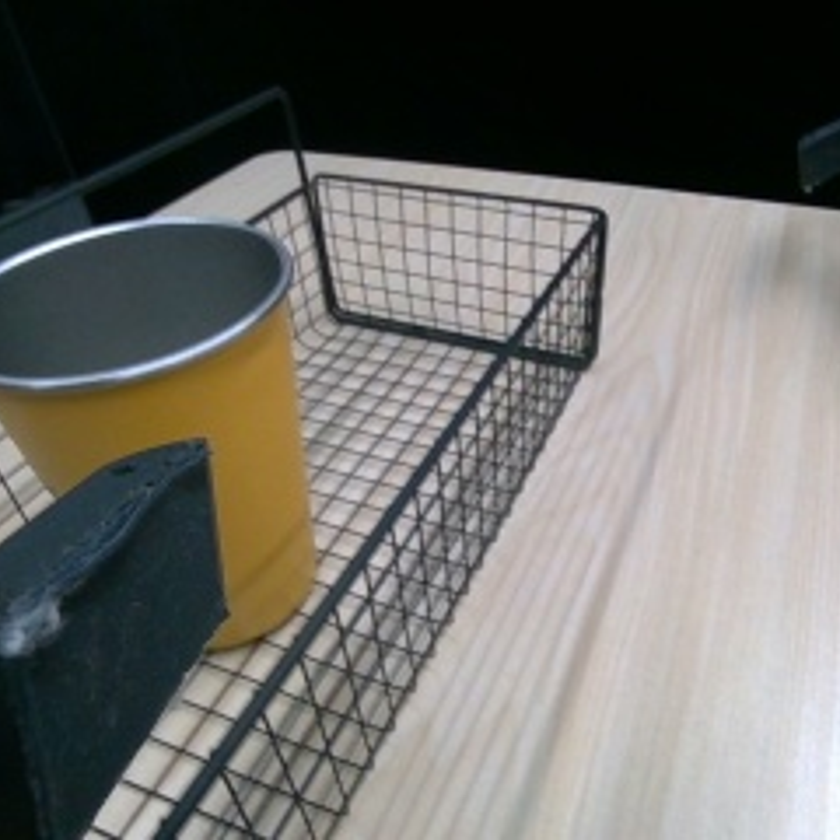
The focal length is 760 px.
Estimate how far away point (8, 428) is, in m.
0.174
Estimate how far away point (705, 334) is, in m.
0.382
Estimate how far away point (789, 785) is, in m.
0.201
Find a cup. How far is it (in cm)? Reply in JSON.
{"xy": [166, 400], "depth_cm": 16.8}
